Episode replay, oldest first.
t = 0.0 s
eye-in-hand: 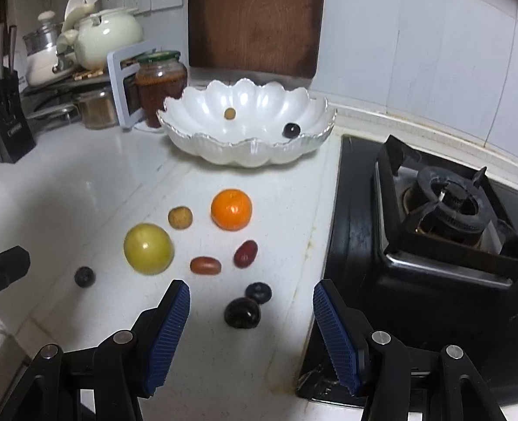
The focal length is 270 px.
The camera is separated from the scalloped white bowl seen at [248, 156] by 0.332 meters.
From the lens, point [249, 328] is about 0.209 meters away.
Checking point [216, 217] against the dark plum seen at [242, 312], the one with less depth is the dark plum seen at [242, 312].
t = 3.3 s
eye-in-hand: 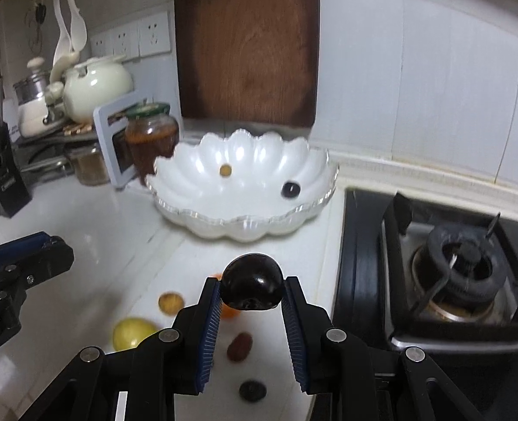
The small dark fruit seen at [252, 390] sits 0.185 meters from the camera.
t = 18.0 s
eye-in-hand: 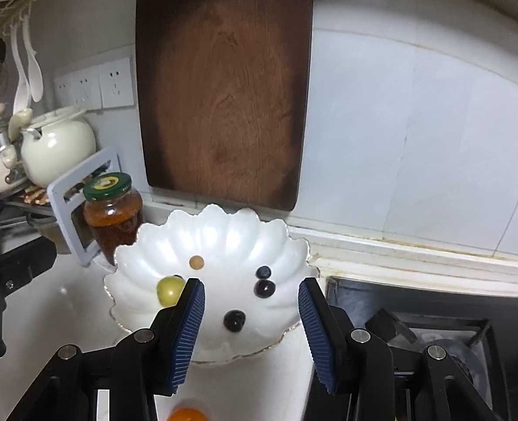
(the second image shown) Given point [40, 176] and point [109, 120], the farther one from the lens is point [40, 176].
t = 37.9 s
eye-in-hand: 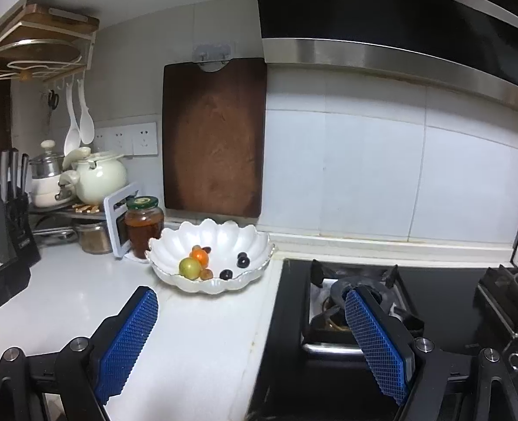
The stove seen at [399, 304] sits 0.416 meters from the camera.
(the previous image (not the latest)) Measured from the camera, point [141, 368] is 0.060 meters away.
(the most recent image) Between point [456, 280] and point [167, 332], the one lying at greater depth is point [456, 280].
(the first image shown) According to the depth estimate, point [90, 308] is 0.208 meters from the camera.
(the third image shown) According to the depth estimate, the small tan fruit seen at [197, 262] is 0.425 meters from the camera.
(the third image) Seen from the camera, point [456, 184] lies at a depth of 0.339 meters.
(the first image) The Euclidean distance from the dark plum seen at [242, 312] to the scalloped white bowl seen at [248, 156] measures 0.198 meters.
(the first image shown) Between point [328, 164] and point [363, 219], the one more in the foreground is point [363, 219].
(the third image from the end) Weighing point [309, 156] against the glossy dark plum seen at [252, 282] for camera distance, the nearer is the glossy dark plum seen at [252, 282].
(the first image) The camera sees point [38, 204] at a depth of 0.314 meters.
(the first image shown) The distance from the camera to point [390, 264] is 0.253 meters.
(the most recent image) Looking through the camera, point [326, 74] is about 0.563 meters away.
